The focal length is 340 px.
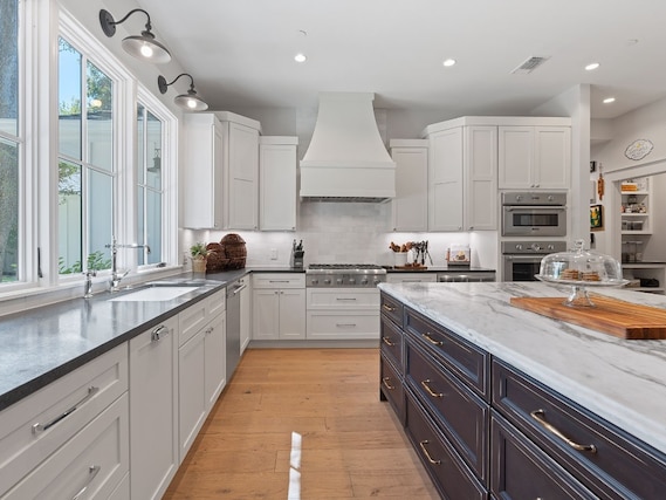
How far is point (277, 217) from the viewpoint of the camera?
4157 mm

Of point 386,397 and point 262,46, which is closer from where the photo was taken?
point 386,397

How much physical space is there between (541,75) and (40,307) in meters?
4.74

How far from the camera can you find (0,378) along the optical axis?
2.39 ft

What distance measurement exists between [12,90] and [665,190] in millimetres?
7662

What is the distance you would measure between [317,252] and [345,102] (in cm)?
189

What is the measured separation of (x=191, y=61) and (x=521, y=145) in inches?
149

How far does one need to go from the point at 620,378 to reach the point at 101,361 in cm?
138

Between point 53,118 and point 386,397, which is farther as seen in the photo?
point 386,397

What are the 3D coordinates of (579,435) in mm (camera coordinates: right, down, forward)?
(570, 428, 811)

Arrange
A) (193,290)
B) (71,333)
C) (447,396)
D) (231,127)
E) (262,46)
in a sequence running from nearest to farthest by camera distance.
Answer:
(71,333) < (447,396) < (193,290) < (262,46) < (231,127)

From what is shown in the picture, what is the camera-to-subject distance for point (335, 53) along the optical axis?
3.17m

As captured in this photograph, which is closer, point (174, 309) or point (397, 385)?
point (174, 309)

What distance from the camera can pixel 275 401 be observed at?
8.59 feet

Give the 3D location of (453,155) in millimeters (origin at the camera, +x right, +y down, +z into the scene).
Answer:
(1444, -1141, 4146)

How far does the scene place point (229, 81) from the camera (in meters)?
3.72

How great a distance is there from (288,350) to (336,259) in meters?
1.37

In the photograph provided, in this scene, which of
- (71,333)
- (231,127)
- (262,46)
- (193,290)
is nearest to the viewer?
(71,333)

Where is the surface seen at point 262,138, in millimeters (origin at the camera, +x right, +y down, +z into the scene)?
(-860, -1355, 4095)

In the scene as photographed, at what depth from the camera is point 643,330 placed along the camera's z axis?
1124 mm

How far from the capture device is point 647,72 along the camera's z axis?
3696 millimetres

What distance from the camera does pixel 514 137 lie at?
412 cm

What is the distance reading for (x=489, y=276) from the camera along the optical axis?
411 centimetres
